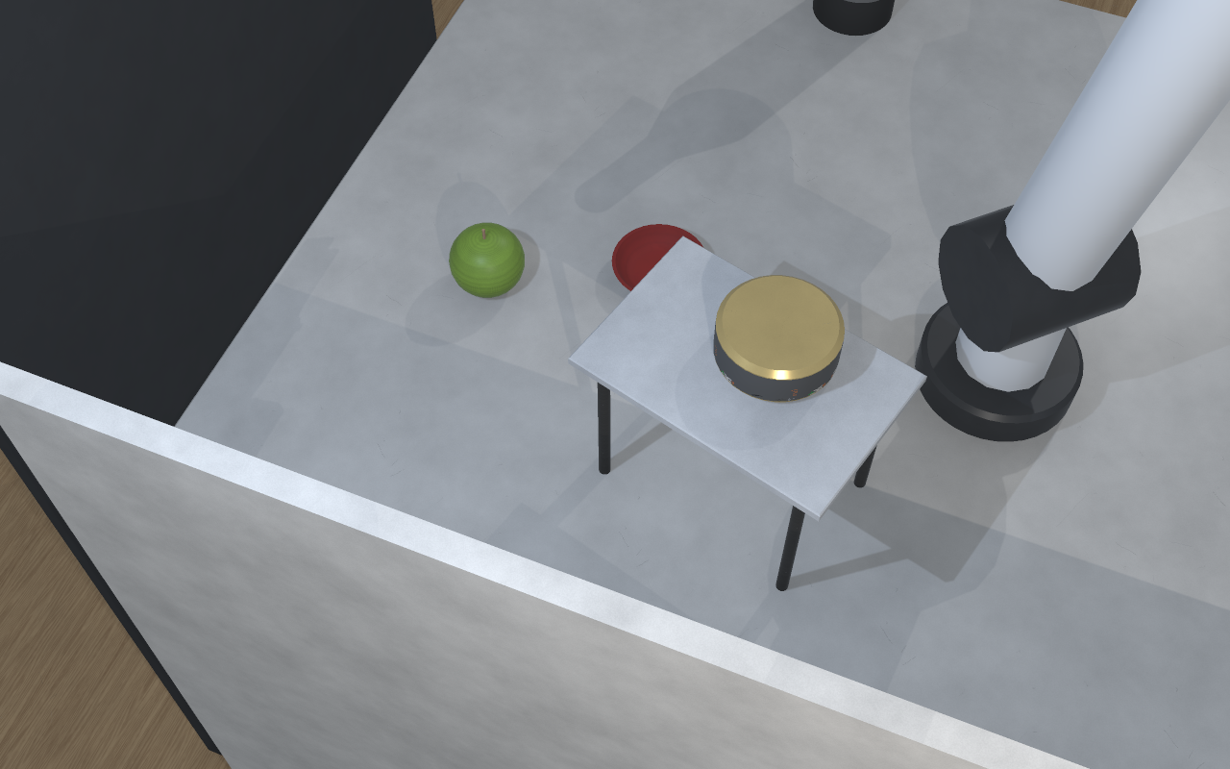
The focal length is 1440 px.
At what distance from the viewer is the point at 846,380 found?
0.96 m

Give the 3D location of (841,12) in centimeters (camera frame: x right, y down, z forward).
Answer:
(21.0, -34.6, 133.4)

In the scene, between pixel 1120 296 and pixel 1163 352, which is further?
pixel 1163 352

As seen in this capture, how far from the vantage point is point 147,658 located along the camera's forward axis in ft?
5.34

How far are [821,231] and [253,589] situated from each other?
55.6 cm

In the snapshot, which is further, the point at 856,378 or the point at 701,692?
the point at 856,378

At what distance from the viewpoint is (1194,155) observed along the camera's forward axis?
1.27 meters

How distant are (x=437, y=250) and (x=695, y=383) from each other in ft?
1.12

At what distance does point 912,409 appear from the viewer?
3.684ft

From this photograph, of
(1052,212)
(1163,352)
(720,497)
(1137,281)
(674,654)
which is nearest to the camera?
(674,654)

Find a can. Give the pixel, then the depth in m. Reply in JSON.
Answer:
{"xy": [778, 337], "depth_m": 0.937}

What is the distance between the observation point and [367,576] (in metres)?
0.88

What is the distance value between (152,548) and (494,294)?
0.33 metres

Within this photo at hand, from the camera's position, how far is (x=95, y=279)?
126.2 centimetres

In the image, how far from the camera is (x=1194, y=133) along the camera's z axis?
81.4 centimetres

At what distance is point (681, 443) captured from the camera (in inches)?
43.53

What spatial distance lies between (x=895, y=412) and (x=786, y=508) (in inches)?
6.23

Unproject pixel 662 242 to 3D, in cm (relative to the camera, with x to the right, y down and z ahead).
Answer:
(4.0, -11.9, 120.6)
